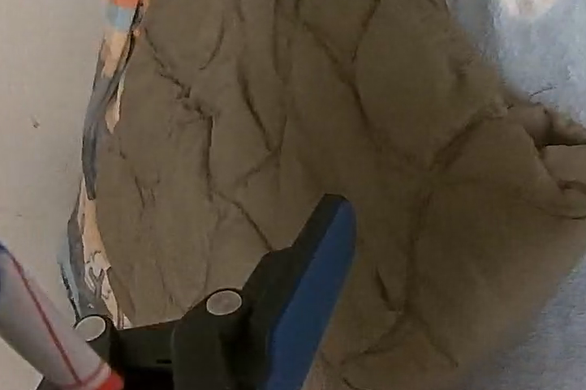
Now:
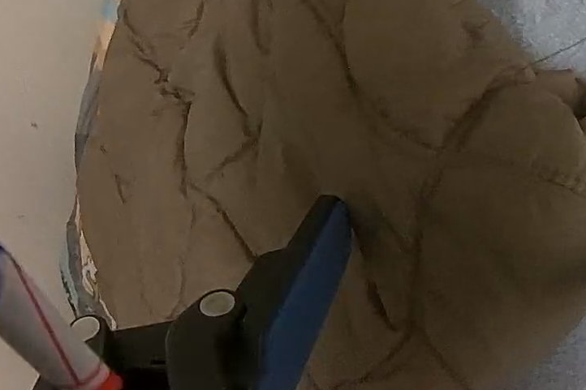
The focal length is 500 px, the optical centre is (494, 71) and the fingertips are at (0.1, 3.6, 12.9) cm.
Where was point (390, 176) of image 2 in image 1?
[392, 190]
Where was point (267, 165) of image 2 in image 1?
[288, 177]
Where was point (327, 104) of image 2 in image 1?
[341, 130]
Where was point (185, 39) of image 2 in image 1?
[207, 60]
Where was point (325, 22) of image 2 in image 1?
[339, 63]
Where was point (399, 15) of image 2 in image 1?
[399, 59]
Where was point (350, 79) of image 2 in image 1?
[361, 111]
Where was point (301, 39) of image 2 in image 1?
[318, 75]
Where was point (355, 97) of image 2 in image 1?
[364, 126]
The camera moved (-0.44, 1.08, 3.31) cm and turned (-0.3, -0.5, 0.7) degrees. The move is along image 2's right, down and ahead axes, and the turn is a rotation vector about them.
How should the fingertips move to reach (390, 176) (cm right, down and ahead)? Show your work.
Same point in image 1: (392, 190)
Lens distortion: too large to triangulate
Depth ≈ 13.0 cm
Right of the camera = (x - centre x) · depth / focal length = (390 - 494) · 13.0 / 500 = -2.7 cm
Down from the camera = (y - centre y) · depth / focal length = (176 - 71) · 13.0 / 500 = 2.7 cm
From the fingertips = (right, down, depth) - fingertips = (-2.7, 2.7, 13.0) - (0.1, 3.6, 12.9) = (-2.8, -0.9, 0.1) cm
Is that point where the fingertips would close? maybe
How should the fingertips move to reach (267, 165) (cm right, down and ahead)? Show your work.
Same point in image 1: (288, 177)
Lens distortion: significant, but it mostly cancels in the depth
With the camera's turn undone = (288, 177) rotated by (0.3, 0.5, -0.7) degrees = (295, 176)
Shift in x = 295 - 267 = 28 px
Pixels from centre = 295 - 494 = -199 px
Depth = (focal length · move right - pixels from centre · move ahead) / shift = (500 · (-0.44) - (-199) · 3.31) / 28 = (-220 - (-658.69)) / 28 = 438.69 / 28 = 15.7 cm
Right of the camera ≈ -7.8 cm
Down from the camera ≈ 3.2 cm
From the fingertips = (right, down, depth) - fingertips = (-7.8, 3.2, 15.7) - (0.1, 3.6, 12.9) = (-7.9, -0.4, 2.8) cm
Is that point where the fingertips would close? no
